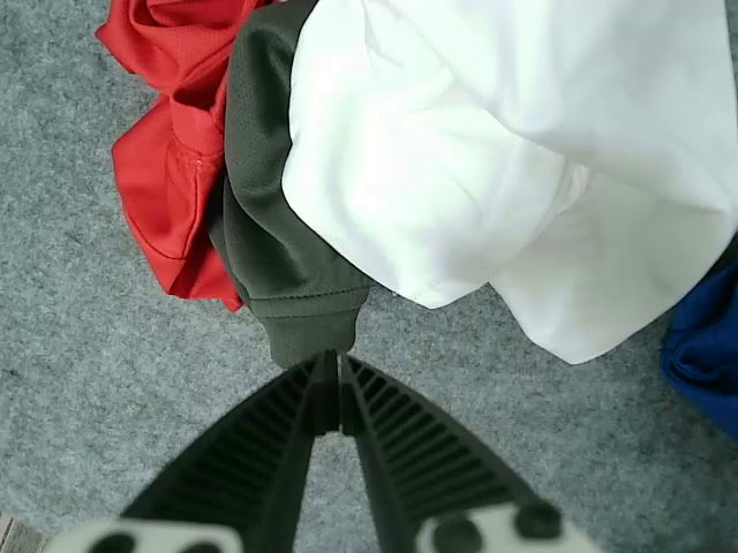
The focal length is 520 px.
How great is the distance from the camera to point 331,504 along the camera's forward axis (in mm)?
268

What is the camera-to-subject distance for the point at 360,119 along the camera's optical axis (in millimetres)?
162

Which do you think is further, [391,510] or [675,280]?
[675,280]

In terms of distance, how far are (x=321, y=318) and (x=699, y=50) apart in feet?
0.472

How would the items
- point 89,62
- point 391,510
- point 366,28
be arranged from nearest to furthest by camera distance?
1. point 391,510
2. point 366,28
3. point 89,62

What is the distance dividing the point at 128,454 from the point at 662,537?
10.79 inches

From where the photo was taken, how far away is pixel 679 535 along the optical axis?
0.257 metres

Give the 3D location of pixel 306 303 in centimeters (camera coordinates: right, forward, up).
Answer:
(-2.1, 17.6, -0.9)

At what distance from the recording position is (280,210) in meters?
0.184

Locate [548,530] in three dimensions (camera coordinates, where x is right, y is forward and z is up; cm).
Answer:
(2.5, 7.3, -3.5)

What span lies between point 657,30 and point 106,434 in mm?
293

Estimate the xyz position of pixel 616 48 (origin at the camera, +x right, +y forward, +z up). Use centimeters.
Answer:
(6.6, 13.9, 6.1)

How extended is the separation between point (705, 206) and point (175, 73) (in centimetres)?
19.3

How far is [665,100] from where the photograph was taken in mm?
152

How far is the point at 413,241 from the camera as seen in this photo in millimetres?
176

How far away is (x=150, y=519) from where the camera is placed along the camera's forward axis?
0.253 ft

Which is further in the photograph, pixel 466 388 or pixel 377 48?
pixel 466 388

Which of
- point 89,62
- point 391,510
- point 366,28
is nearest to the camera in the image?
point 391,510

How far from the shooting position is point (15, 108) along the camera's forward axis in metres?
0.254

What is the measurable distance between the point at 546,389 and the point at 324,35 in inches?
7.42

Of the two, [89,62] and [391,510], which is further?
[89,62]

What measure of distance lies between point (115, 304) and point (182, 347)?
0.040m

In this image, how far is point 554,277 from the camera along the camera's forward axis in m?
0.195
